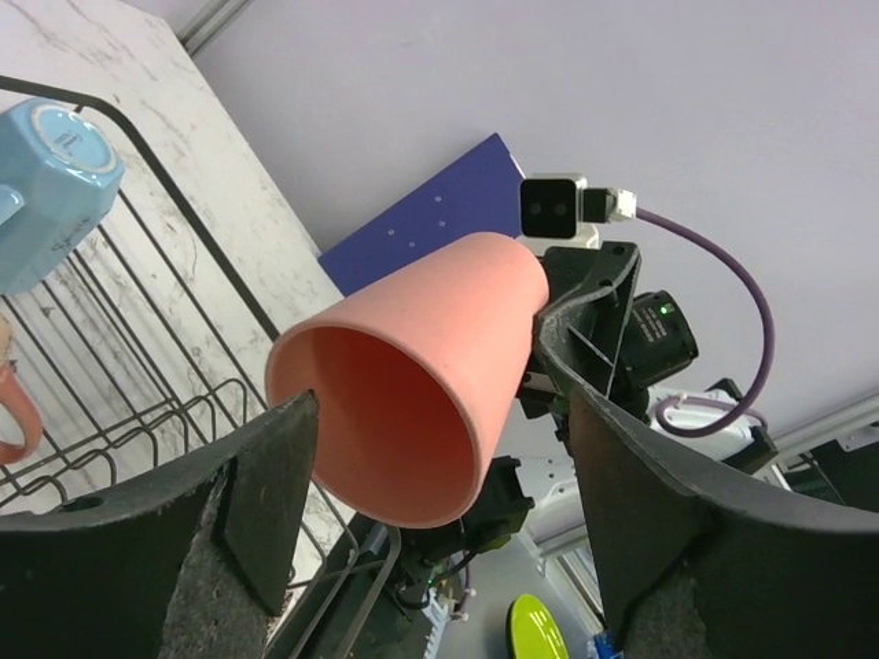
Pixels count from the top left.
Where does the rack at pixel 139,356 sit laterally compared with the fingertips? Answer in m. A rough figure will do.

0.25 left

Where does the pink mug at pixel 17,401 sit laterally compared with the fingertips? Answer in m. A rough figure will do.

0.21 left

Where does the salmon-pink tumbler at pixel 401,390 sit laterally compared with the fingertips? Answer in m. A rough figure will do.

0.02 left

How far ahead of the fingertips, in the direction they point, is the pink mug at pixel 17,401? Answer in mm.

57

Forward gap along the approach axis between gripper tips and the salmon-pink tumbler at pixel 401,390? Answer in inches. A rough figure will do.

2

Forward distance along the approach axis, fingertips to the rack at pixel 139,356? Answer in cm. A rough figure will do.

19

